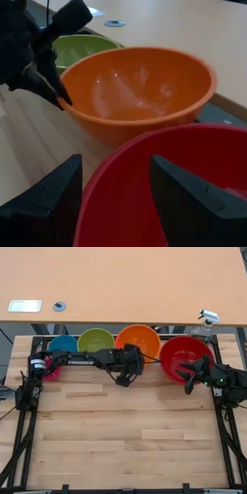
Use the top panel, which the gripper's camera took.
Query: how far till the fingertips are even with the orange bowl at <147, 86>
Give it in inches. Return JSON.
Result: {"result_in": 12.0}
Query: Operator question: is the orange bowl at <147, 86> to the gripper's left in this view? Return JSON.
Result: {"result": false}
